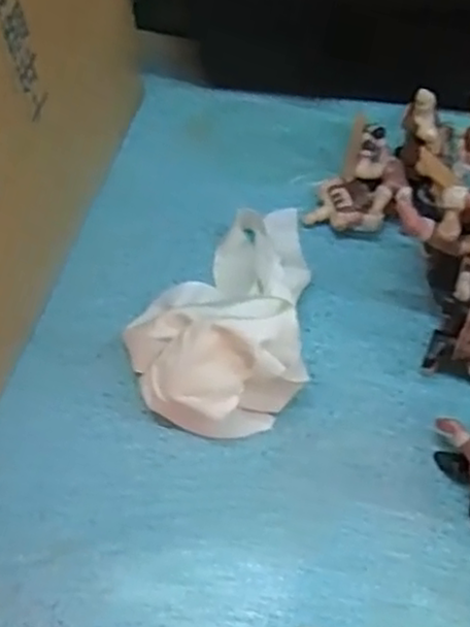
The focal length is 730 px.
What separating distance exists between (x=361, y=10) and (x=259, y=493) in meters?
0.31

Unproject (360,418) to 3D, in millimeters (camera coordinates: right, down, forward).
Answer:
(61, 51, 354)

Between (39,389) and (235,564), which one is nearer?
(235,564)

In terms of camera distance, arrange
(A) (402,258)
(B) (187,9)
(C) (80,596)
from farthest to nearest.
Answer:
(B) (187,9) → (A) (402,258) → (C) (80,596)

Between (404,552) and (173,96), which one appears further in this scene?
(173,96)

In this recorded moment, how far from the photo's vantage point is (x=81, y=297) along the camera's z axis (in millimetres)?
393

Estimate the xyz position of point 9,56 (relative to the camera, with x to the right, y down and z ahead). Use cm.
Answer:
(-8.9, -10.1, 29.8)

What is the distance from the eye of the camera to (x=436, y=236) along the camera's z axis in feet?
1.07

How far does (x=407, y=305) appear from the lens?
387mm

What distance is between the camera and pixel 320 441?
34.9cm

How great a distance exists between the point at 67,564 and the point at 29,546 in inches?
0.78

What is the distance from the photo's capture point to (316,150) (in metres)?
0.45

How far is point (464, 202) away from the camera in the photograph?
309 mm

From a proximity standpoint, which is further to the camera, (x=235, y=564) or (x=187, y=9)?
(x=187, y=9)

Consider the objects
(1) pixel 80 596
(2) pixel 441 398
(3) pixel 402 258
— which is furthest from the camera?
(3) pixel 402 258

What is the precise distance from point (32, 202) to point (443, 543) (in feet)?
0.81

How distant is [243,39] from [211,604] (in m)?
0.34

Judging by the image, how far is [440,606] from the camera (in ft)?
1.01

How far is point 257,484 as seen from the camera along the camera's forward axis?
338 millimetres

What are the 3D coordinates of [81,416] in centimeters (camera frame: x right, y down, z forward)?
(-7.6, 5.1, 35.9)

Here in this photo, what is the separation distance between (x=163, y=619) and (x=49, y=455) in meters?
0.10

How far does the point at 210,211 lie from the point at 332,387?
12.7cm

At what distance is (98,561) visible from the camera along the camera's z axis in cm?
31.9
